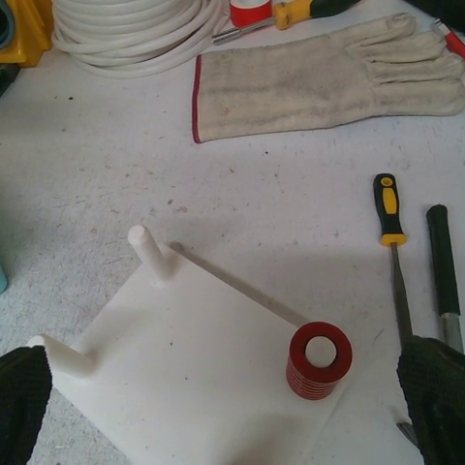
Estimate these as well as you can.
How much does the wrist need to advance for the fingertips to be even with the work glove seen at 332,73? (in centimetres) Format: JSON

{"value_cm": 31.7}

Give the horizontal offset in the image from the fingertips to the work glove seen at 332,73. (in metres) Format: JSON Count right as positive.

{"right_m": 0.107}

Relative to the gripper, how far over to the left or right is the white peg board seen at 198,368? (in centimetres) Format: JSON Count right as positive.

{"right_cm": -1.3}

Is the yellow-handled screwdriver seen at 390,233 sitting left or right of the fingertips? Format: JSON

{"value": "right"}

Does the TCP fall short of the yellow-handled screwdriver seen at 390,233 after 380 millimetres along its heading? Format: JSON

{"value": false}

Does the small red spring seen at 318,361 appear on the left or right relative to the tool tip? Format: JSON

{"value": "right"}

